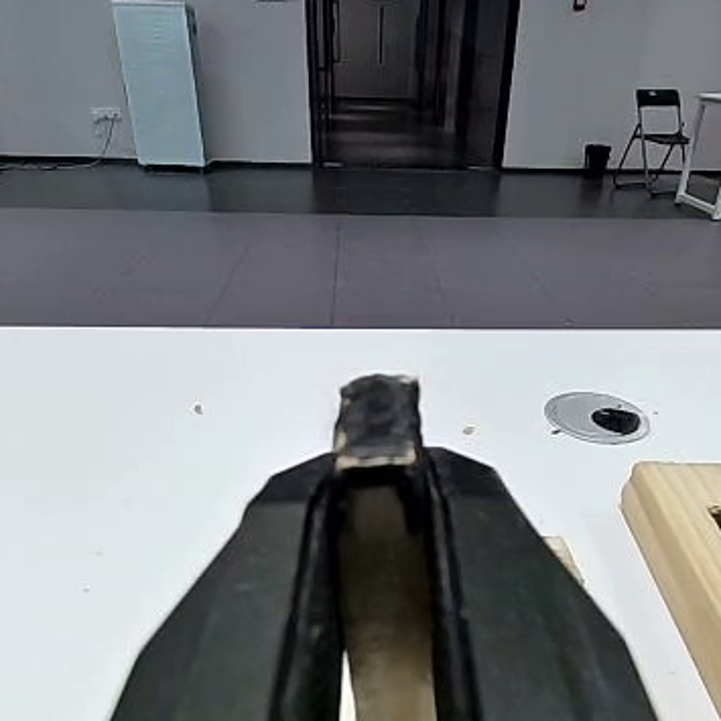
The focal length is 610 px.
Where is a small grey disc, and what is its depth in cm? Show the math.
Location: (600, 419)
Edge pixels: (544, 410), (649, 425)
Size in pixels = √((649 − 544)² + (425 − 410)²) = 106 px
Physical size ≈ 5.8 cm
Depth = focal length × physical size ÷ size in pixels = 610 × 5.8 ÷ 106 = 33.4 cm
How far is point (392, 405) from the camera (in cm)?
8.6
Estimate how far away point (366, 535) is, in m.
0.078
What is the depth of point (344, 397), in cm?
9.3
